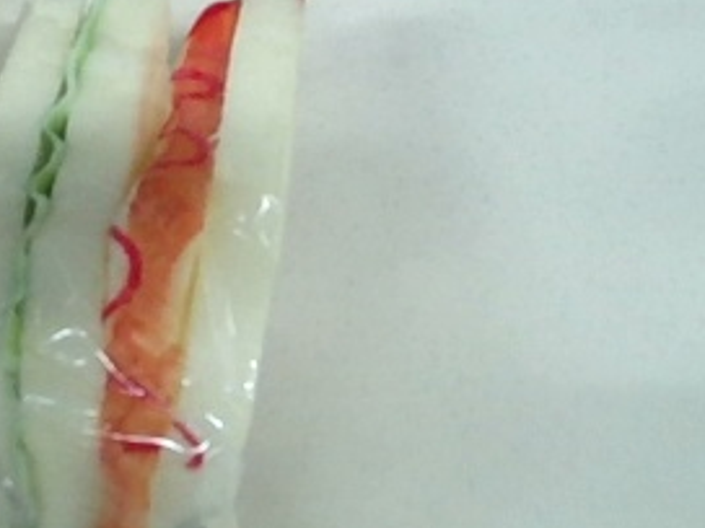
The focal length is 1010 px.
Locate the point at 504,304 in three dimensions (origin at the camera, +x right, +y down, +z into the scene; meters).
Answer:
(0.033, 0.008, 0.229)

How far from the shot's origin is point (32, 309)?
0.474 feet

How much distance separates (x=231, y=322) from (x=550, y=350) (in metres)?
0.102

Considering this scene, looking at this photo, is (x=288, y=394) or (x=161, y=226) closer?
(x=161, y=226)

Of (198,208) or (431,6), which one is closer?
(198,208)

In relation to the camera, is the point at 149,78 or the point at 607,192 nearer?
the point at 149,78

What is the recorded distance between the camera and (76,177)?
15.5cm

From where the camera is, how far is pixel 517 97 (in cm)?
22.0

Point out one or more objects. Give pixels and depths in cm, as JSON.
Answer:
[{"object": "sandwich", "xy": [123, 280], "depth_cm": 14.9}]

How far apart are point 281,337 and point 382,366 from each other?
23 millimetres

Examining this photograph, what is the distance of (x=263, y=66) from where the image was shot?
172 mm

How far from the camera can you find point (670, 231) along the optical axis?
0.230m

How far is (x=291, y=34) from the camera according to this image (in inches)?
6.98

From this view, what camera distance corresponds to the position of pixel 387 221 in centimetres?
22.3

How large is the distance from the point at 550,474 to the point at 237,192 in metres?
0.117

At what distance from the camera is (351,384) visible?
22.9 centimetres

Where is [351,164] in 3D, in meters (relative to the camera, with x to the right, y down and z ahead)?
(-0.001, -0.022, 0.219)

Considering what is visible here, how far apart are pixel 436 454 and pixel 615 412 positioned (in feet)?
0.134
